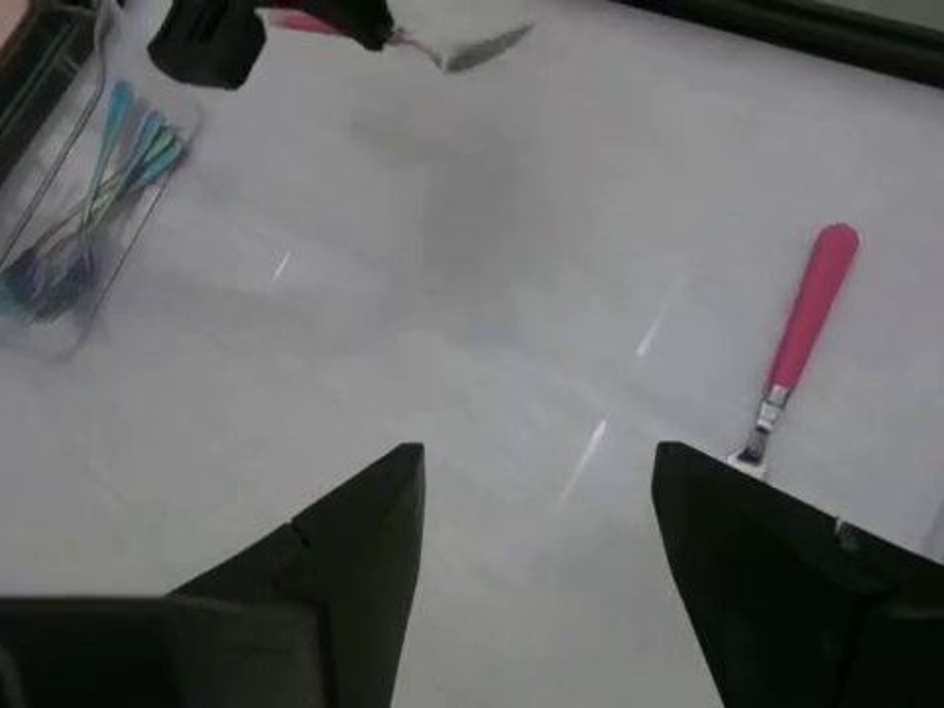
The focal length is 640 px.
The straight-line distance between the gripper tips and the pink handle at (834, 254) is 11.4in.
